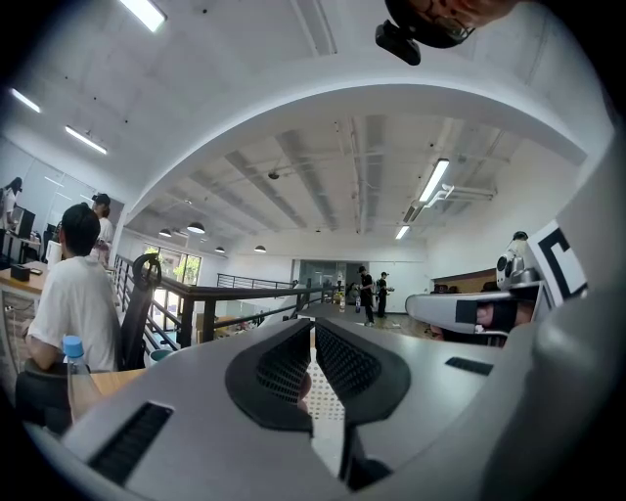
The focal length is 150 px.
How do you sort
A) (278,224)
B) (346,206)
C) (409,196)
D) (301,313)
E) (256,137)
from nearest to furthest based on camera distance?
1. (256,137)
2. (301,313)
3. (409,196)
4. (346,206)
5. (278,224)

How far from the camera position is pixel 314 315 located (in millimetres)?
1641

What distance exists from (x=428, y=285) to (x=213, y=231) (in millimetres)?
9511

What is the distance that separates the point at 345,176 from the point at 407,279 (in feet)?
14.10

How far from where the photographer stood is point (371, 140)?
6.932 feet

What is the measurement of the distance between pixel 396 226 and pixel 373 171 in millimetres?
2937

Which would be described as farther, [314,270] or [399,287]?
[314,270]

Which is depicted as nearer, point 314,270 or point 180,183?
point 180,183

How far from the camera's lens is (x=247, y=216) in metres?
5.52

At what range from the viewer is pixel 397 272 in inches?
197.46

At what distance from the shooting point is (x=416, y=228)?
4616mm

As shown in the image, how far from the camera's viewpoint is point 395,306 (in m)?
4.83

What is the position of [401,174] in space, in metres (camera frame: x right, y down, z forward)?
(1.943, -1.565, 2.719)

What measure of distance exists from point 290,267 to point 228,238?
12.426 ft

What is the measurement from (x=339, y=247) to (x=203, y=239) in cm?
615.5

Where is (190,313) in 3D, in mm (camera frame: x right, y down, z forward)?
(-661, 364, 633)

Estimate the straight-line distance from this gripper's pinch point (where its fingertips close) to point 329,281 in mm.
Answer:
5901

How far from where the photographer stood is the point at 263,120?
82.0cm

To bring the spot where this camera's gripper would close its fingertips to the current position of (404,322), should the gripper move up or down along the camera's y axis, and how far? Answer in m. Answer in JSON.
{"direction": "down", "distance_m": 2.187}

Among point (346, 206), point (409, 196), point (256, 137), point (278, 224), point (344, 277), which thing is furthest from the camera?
point (278, 224)

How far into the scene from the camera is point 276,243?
6564 mm

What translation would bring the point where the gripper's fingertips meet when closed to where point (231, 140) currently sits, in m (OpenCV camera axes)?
(-0.661, -0.926, 0.856)

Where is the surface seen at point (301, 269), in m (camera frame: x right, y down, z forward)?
(-0.410, 0.952, 6.171)

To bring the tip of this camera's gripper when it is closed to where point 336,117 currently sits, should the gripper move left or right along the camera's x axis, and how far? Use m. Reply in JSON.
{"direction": "right", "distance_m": 0.161}

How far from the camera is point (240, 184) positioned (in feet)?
12.45

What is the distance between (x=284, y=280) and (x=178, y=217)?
536.6 centimetres

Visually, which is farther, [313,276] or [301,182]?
[313,276]
